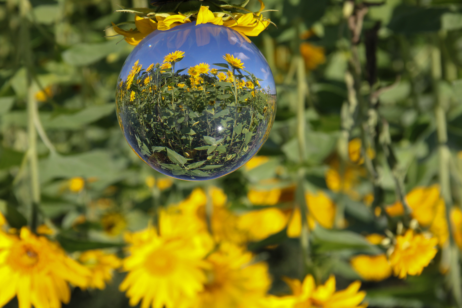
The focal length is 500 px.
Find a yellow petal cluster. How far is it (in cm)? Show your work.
Position in the image: (201, 17)
Edge pixels: (113, 27), (269, 20)
Span in the image = √((269 − 113)² + (27 − 20)²) = 156 px
Real span ≈ 8.6 cm
Depth = focal length × real span / span in the image = 500 × 8.6 / 156 = 27.6 cm
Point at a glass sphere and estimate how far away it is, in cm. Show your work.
Position in the image: (196, 100)
Edge pixels: (117, 103), (275, 97)
Span in the image = √((275 − 117)² + (103 − 97)²) = 158 px
Real span ≈ 8.7 cm
Depth = focal length × real span / span in the image = 500 × 8.7 / 158 = 27.5 cm
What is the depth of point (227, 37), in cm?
27.5
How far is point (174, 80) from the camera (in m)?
0.269
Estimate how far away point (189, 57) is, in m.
0.268
